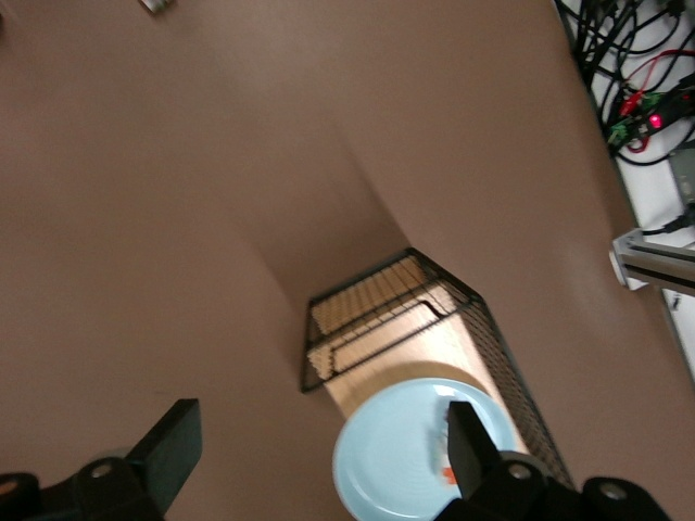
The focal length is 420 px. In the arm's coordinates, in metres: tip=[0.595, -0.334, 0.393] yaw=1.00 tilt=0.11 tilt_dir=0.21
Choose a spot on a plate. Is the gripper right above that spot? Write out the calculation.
Plate: pixel (395, 461)
Where the gripper would land: (320, 263)
Error right in the image ~ 0.072 m
Error up in the image ~ -0.188 m
Image right, in the arm's axes = (cos(yaw), sin(yaw)) = (cos(1.00), sin(1.00)) = (0.540, 0.841)
Image up, in the arm's axes = (-sin(yaw), cos(yaw)) = (-0.841, 0.540)
Move = error right * image right + error up * image up = 0.072 * (0.540, 0.841) + (-0.188) * (-0.841, 0.540) = (0.197, -0.041) m
Target = tip + move = (0.595, -0.334) + (0.197, -0.041) = (0.792, -0.375) m
Length of the move = sqrt(0.197**2 + (-0.041)**2) = 0.201 m
Lined up (within 0.02 m)? 0.201 >= 0.02, so no
